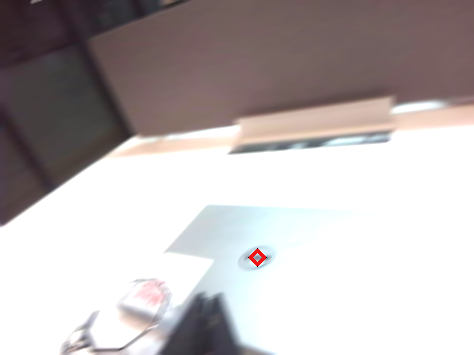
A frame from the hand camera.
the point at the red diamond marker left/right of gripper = right
